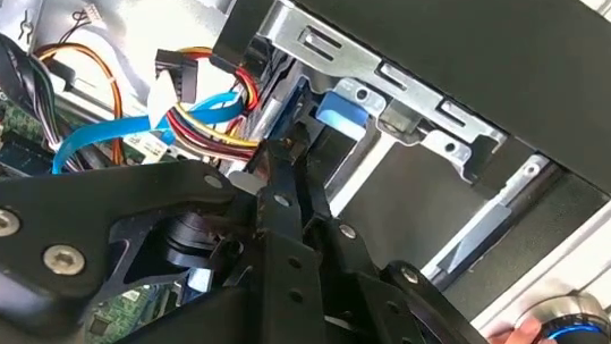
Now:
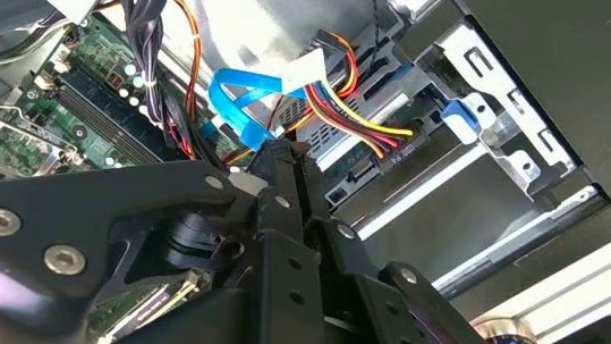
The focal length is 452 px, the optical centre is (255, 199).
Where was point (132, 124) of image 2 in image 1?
hidden
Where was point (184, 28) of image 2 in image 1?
[100, 74]
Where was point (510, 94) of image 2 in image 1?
[379, 71]
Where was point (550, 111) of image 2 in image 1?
[432, 82]
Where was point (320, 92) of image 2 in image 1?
[180, 119]
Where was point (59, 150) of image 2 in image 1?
hidden
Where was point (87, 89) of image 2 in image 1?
[24, 160]
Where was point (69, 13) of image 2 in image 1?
out of view
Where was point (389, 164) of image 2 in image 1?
hidden
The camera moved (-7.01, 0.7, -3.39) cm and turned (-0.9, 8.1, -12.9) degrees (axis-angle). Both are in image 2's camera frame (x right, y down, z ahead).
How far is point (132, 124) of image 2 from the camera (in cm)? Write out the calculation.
Same point in image 1: hidden, so can't triangulate
Depth ≈ 32.4 cm
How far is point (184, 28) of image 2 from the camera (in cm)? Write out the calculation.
Same point in image 1: (100, 74)
Lens distortion: small
Without the rotation = (100, 74) rotated by (0.9, -8.1, 12.9) degrees = (60, 18)
Disparity in x = 60 − 184 = -124 px
Pixels from centre = 60 − 255 = -195 px
Depth = (focal length × move right − pixels from centre × move ahead) / disparity = (452 × (-7.01) − (-195) × (-3.39)) / (-124) = (-3168.52 − 661.05) / (-124) = -3829.57 / (-124) = 30.9 cm
